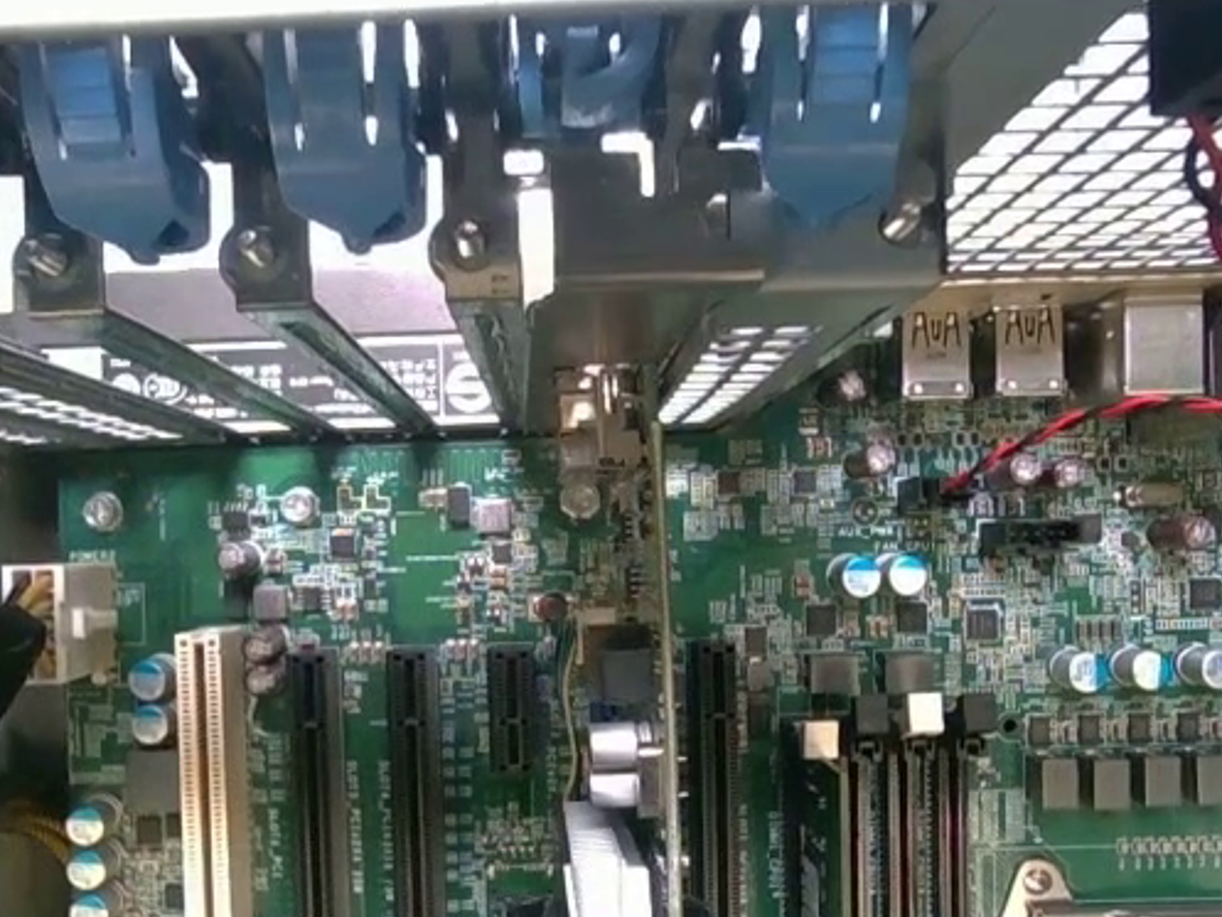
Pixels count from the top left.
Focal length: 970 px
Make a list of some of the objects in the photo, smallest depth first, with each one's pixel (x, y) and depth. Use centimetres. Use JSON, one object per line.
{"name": "blue plastic latch", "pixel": [829, 102], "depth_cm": 7.6}
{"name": "blue plastic latch", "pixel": [111, 138], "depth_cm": 7.8}
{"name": "blue plastic latch", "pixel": [347, 156], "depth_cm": 7.8}
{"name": "blue plastic latch", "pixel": [571, 77], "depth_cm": 8.1}

